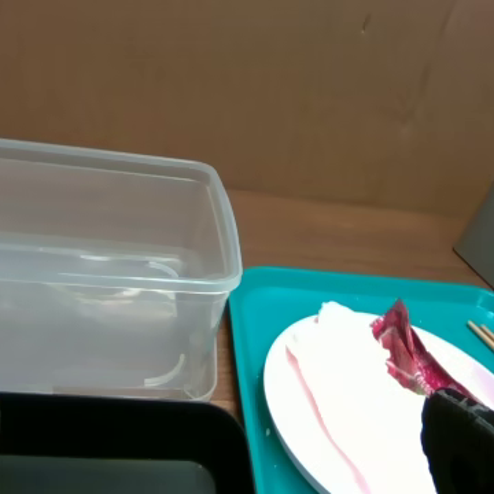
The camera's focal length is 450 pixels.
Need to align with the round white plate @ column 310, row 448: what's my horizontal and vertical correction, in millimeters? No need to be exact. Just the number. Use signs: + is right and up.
+61, -157
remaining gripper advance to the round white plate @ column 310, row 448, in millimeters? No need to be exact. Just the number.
120
